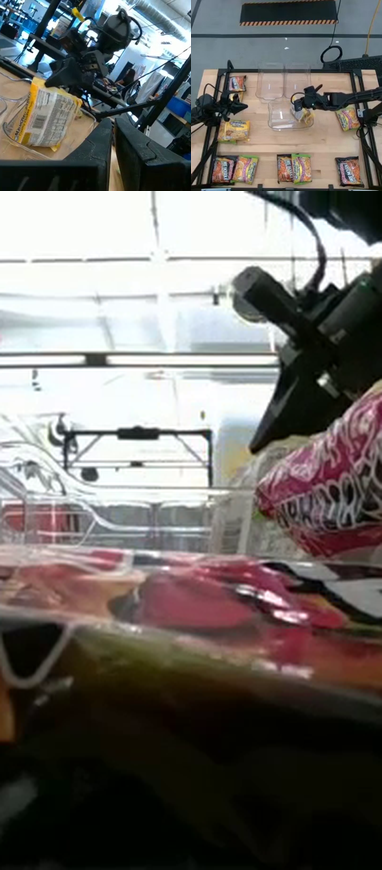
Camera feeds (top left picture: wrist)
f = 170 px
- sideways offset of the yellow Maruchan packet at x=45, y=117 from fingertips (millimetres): left by 121
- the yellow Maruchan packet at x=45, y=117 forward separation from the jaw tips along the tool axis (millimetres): 232
